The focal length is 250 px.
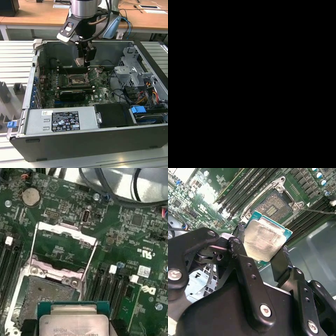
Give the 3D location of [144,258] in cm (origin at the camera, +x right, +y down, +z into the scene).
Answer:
(6.7, 0.7, 29.1)

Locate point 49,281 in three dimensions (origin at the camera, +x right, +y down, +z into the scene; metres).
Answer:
(-0.038, 0.032, 0.279)

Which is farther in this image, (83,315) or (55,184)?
(55,184)

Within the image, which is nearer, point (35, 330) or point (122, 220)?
point (35, 330)

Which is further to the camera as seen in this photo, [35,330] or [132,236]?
[132,236]

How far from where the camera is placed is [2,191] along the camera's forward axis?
0.277m

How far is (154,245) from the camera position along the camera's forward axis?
291 millimetres

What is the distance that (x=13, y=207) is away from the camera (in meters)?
0.278

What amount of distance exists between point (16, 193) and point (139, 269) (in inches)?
6.43

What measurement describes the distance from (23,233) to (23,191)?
4.8 cm

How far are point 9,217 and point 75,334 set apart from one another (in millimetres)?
170

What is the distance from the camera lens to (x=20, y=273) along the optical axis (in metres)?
0.278

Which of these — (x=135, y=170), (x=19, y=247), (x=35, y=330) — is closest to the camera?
(x=35, y=330)

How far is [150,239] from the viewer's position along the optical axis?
0.954 feet

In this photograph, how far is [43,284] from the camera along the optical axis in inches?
10.98

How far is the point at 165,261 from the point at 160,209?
59mm

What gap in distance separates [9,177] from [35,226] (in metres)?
0.064

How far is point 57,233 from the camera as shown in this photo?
0.284 meters

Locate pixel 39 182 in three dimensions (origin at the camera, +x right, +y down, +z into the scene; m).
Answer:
(-0.051, -0.080, 0.280)

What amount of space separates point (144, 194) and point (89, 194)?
6.8 centimetres

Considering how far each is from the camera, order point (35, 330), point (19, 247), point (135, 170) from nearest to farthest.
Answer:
point (35, 330) < point (19, 247) < point (135, 170)

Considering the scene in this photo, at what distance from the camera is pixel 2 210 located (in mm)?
277

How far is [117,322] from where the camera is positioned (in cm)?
15.4
